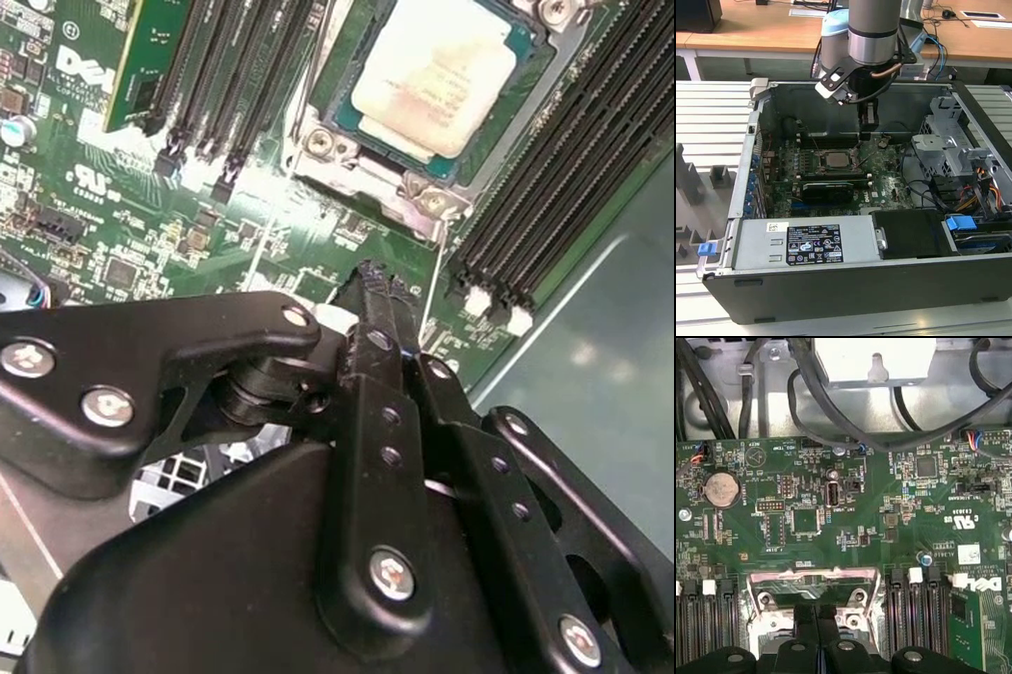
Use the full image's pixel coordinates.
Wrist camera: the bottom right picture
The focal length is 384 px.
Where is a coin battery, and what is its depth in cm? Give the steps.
Pixel: (721, 490)
Edges: (709, 502), (735, 476)
Apparent size = √((735 − 709)² + (502 − 476)²) = 37 px
Real size ≈ 2.1 cm
Depth = focal length × real size ÷ apparent size = 384 × 2.1 ÷ 37 = 21.8 cm
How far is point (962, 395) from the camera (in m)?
0.24
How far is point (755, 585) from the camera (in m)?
0.23
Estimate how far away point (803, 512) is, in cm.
22.9
